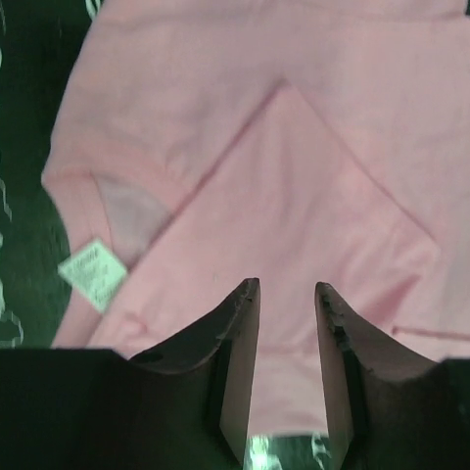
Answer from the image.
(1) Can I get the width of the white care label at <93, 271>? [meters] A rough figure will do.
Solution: ~0.03m.
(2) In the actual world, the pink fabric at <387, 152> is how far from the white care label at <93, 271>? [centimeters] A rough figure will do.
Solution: ~22cm.
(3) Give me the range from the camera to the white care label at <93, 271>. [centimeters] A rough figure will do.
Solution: ~24cm.
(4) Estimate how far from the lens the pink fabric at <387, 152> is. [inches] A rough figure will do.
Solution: ~11in.
